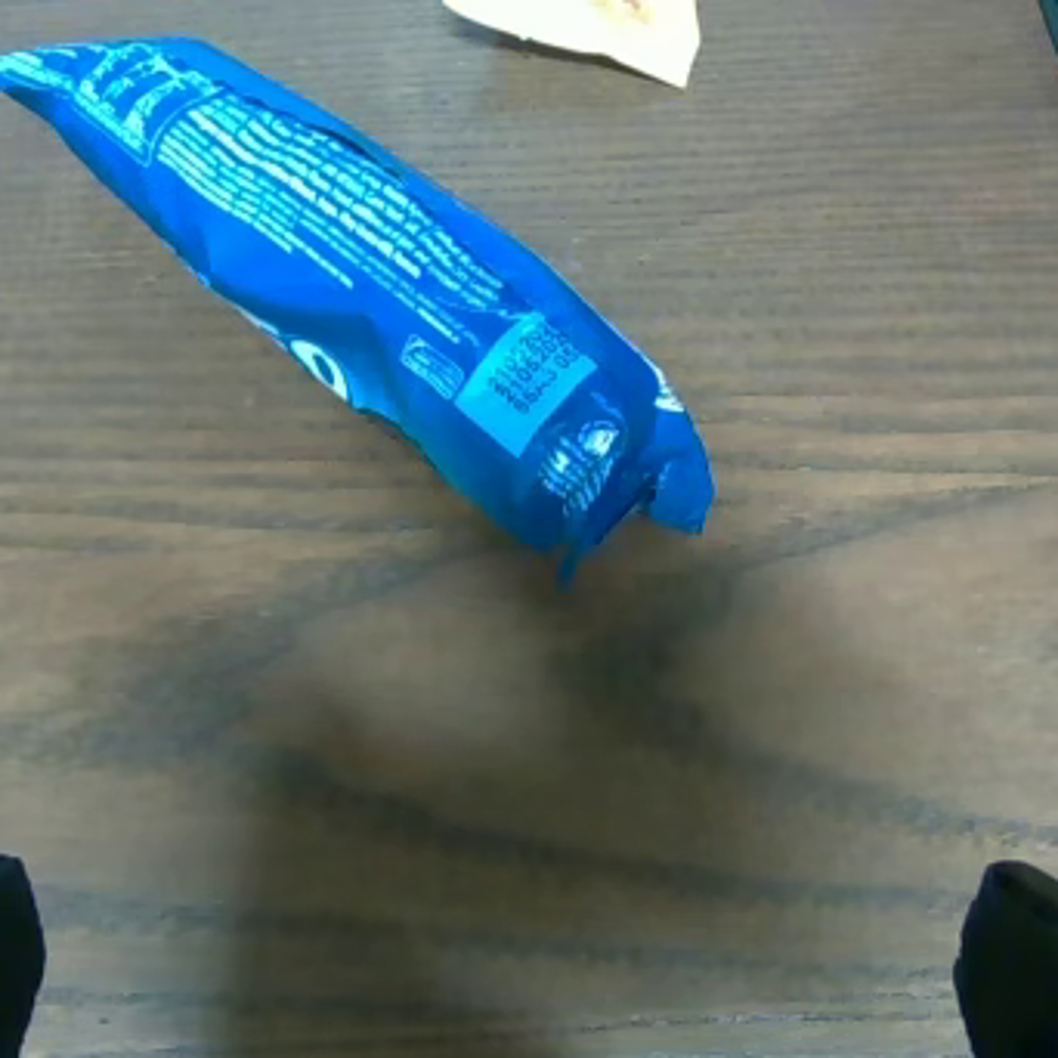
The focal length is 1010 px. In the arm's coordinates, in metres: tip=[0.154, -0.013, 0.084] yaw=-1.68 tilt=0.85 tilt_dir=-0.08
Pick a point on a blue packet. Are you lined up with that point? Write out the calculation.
Blue packet: pixel (360, 264)
Going straight down, the gripper lands at: (497, 944)
Error right in the image ~ -0.027 m
Error up in the image ~ 0.122 m
Image right, in the arm's axes = (cos(yaw), sin(yaw)) = (cos(-1.68), sin(-1.68)) = (-0.109, -0.994)
Image up, in the arm's axes = (-sin(yaw), cos(yaw)) = (0.994, -0.109)
Move = error right * image right + error up * image up = -0.027 * (-0.109, -0.994) + 0.122 * (0.994, -0.109) = (0.124, 0.014) m
Goal = tip + move = (0.154, -0.013) + (0.124, 0.014) = (0.278, 0.001) m
Distance to move = sqrt(0.124**2 + 0.014**2) = 0.125 m
Lined up (within 0.02 m)? 0.125 >= 0.02, so no
